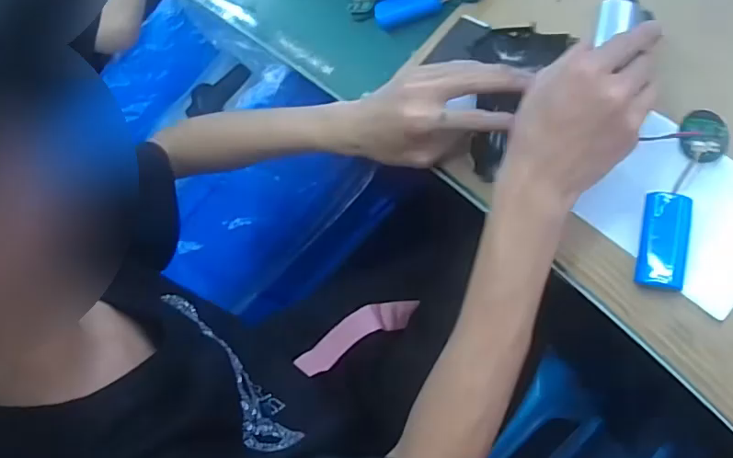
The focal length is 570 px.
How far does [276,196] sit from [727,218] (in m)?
0.544

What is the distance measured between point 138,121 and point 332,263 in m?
0.454

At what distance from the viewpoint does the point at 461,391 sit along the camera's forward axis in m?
0.353

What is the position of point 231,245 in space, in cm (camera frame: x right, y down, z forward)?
(-18.7, 2.0, 77.0)

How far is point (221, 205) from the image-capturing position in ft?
2.386

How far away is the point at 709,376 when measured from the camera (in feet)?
1.048

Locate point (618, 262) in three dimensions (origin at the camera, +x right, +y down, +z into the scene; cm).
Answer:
(17.9, 2.1, 37.3)

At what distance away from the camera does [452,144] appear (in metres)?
0.468

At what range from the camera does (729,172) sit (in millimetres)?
349

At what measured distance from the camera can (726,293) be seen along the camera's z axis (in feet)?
1.072

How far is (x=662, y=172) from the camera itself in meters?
0.372

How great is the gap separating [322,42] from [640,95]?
1.297ft

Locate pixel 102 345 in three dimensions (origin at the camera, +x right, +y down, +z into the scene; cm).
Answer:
(-18.2, 7.6, 35.2)

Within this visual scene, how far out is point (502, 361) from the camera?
0.354 metres

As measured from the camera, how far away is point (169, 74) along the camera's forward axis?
96.0 centimetres

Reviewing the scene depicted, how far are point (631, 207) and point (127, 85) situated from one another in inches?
33.38
